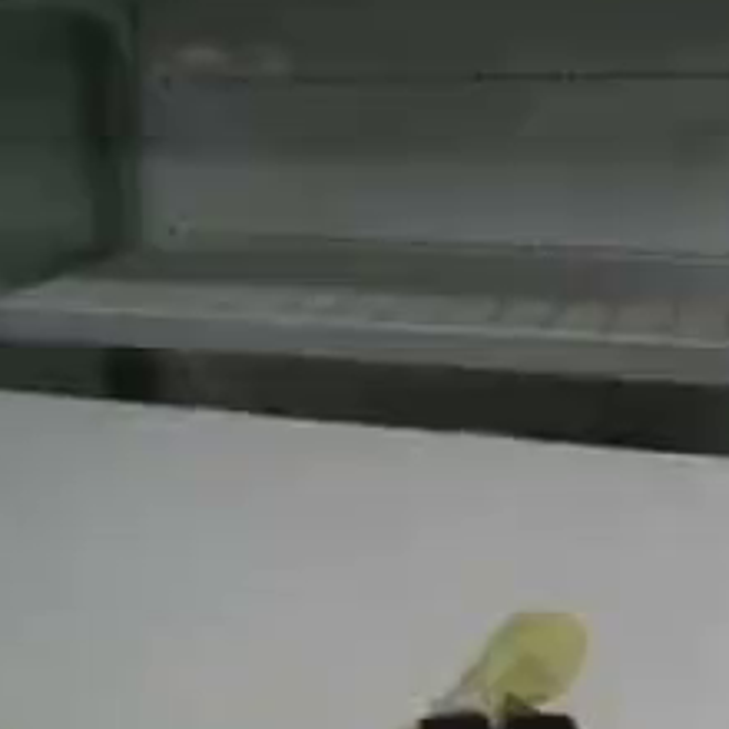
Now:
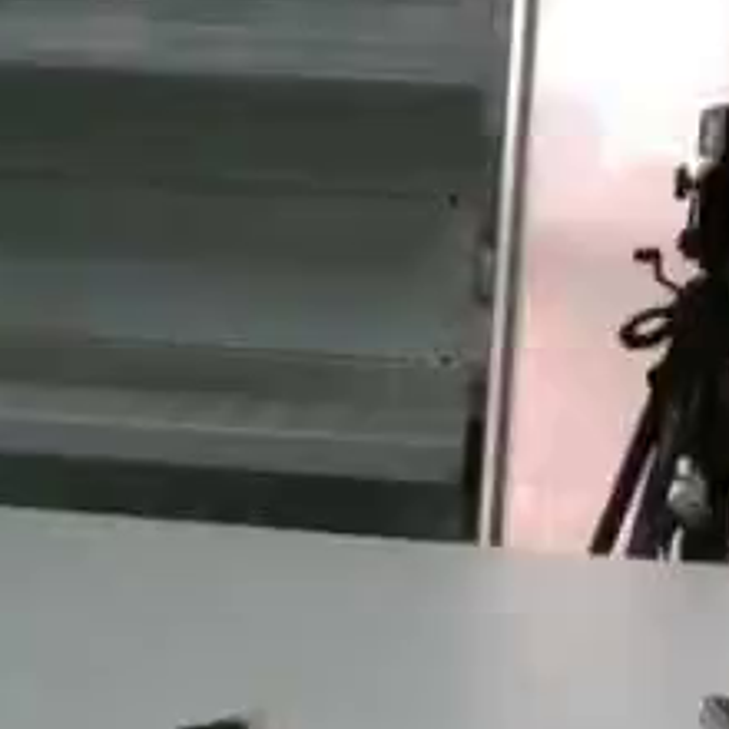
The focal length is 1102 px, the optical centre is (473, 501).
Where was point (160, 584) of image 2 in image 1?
[521, 511]
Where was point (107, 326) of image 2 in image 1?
[415, 229]
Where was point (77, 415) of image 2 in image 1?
[395, 322]
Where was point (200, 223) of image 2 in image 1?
[507, 118]
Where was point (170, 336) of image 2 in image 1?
[476, 237]
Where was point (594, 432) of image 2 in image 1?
out of view
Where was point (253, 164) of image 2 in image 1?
[562, 51]
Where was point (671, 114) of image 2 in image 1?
out of view
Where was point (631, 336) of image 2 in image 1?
out of view
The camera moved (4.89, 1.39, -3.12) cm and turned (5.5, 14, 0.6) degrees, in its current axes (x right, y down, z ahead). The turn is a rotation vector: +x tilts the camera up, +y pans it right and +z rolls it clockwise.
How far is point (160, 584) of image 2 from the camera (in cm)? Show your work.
Same point in image 1: (521, 511)
Lens distortion: small
Without the rotation = (521, 511) rotated by (-5.5, -14, -0.6) degrees = (249, 620)
Disparity in x = 249 - 160 = 89 px
Pixels from centre = 249 - 473 = -224 px
Depth = (focal length · move right - pixels from centre · move ahead) / disparity = (1102 · 4.89 - (-224) · (-3.12)) / 89 = (5388.78 - 698.88) / 89 = 4689.9 / 89 = 52.7 cm
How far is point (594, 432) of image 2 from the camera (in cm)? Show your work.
Same point in image 1: out of view, so can't triangulate
Depth ≈ 145.3 cm
